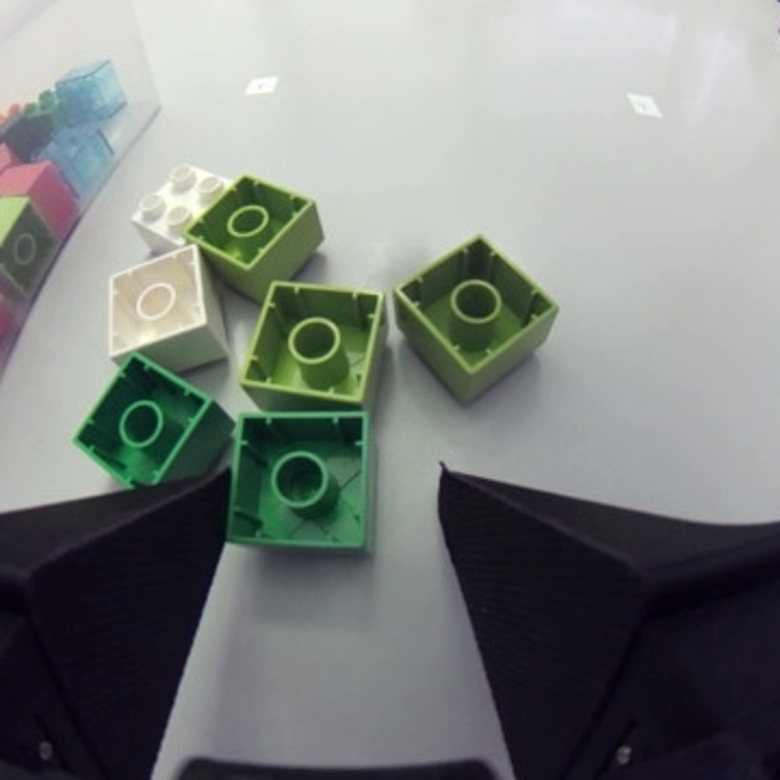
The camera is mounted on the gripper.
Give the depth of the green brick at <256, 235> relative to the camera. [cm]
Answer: 14.6
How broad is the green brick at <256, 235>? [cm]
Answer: 3.5
